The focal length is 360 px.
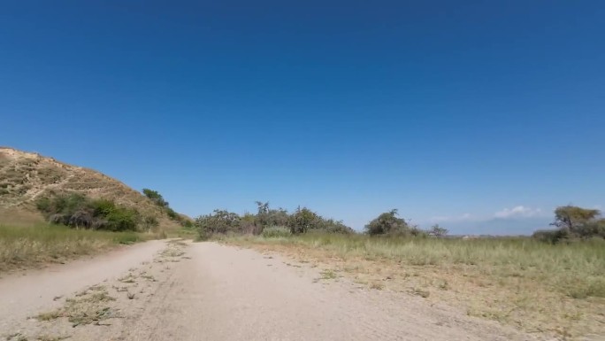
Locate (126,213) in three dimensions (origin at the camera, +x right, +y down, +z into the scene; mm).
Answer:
(-24986, 6012, 50438)

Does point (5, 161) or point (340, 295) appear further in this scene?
point (5, 161)

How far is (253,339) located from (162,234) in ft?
155

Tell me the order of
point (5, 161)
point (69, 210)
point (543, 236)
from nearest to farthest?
point (543, 236) < point (69, 210) < point (5, 161)

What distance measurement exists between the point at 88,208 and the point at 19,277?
130 ft

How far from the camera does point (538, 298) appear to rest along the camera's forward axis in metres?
6.71

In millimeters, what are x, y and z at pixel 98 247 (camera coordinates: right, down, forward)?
(-10419, 3933, 18203)

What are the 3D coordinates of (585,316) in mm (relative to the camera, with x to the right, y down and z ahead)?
(4398, 2271, 5543)

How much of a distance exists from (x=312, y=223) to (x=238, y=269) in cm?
2707

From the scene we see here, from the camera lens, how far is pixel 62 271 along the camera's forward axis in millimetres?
11148

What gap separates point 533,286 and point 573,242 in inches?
432

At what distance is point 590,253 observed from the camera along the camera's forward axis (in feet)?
39.4

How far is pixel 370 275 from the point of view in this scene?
9773 millimetres

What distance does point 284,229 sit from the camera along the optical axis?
33594 millimetres

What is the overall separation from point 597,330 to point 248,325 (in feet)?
15.8

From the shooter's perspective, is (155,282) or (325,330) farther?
(155,282)

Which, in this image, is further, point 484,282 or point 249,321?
point 484,282

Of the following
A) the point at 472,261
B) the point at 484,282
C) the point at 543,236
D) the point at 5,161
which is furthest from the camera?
the point at 5,161

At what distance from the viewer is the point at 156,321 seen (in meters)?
5.30

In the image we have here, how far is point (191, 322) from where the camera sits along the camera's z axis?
209 inches

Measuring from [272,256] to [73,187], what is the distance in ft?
219

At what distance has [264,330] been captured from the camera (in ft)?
16.0

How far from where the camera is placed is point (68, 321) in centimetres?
509
